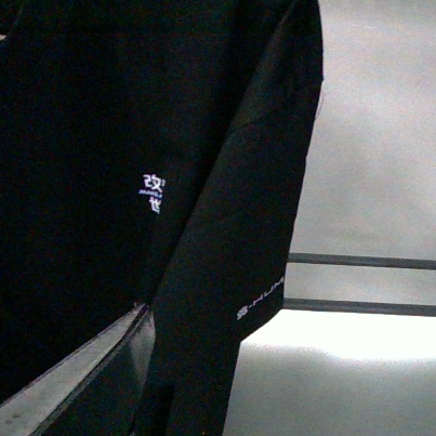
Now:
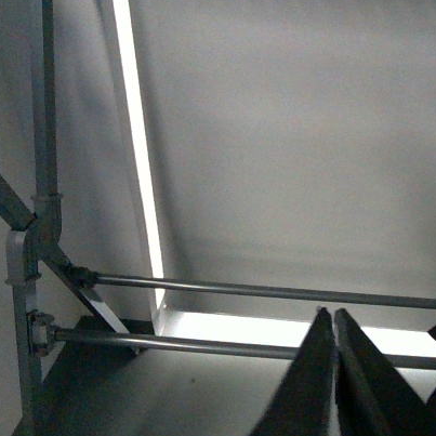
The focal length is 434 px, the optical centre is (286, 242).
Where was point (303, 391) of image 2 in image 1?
on the gripper
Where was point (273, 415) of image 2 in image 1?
on the gripper
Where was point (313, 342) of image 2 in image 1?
on the gripper
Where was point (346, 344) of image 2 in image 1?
on the gripper
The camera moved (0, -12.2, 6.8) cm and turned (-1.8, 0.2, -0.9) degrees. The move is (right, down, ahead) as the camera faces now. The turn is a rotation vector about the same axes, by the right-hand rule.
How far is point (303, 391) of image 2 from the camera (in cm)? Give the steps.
In image 1: it moves with the camera, so can't triangulate
Depth by eye ≈ 7.1 cm
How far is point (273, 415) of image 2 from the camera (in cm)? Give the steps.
In image 1: it moves with the camera, so can't triangulate
Depth by eye ≈ 6.6 cm
